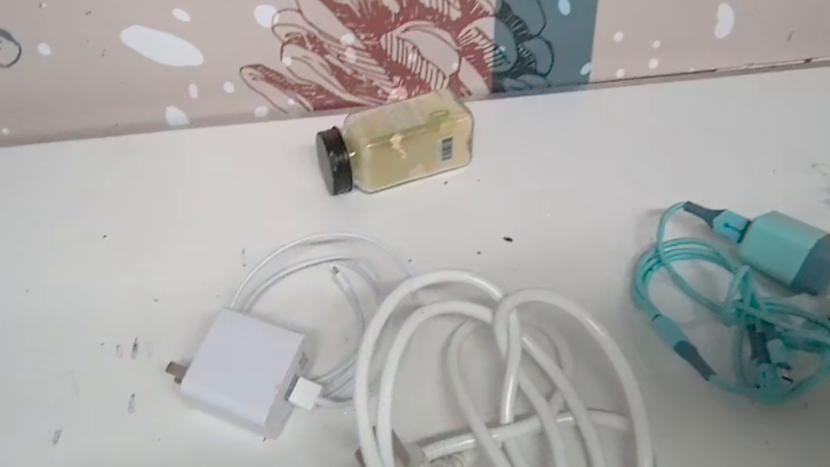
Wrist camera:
Operator: Suppose a fan blew on the plug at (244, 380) from the side that faces away from the centre of the picture. Which way would it get pushed, left or right?
A. left
B. right
Robot: B
Operator: Which side edge of the image, right or left, would the plug reach first if pushed sideways along the shortest route out?
A. left
B. right
Robot: A
